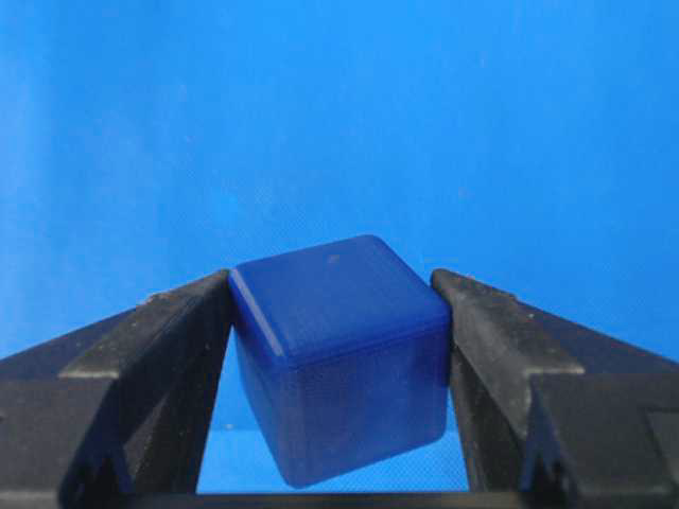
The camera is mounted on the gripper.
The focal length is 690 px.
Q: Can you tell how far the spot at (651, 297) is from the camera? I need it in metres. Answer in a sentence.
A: From where the picture was taken, the spot at (651, 297) is about 0.252 m away.
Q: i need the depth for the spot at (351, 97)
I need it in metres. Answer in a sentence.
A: Along the camera's viewing axis, the spot at (351, 97) is 0.277 m out.
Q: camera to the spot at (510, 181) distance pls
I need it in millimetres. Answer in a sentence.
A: The spot at (510, 181) lies at roughly 267 mm from the camera.
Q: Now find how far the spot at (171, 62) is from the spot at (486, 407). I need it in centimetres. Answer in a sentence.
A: The spot at (486, 407) and the spot at (171, 62) sit about 21.1 cm from each other.
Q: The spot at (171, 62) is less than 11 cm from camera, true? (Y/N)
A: N.
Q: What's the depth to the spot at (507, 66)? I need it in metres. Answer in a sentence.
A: The spot at (507, 66) is at a depth of 0.281 m.
